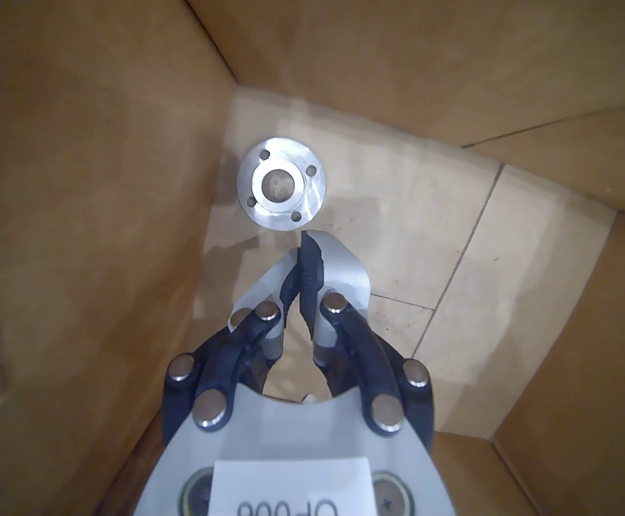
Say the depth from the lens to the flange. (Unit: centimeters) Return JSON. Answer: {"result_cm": 15.4}
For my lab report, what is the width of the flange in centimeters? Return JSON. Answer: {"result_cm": 5.7}
